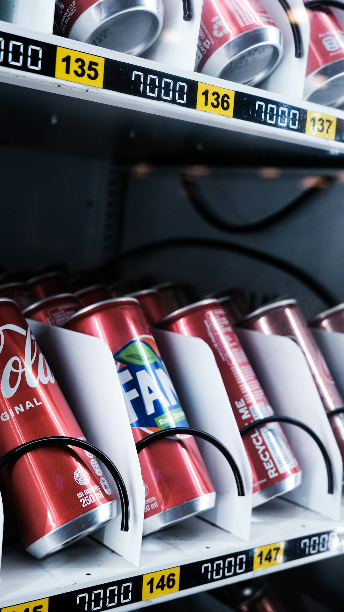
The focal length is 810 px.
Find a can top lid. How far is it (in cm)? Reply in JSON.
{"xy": [99, 304], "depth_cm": 48.6}
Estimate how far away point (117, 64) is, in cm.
45.0
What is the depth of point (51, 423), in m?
0.447
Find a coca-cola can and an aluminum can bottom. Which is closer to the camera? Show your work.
Coca-cola can: at (150, 413), depth ≈ 47.8 cm
Aluminum can bottom: at (73, 530), depth ≈ 43.4 cm
Depths: 43.4 < 47.8
Answer: aluminum can bottom
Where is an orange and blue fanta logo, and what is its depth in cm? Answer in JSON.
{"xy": [148, 386], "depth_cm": 48.1}
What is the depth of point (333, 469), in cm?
53.0
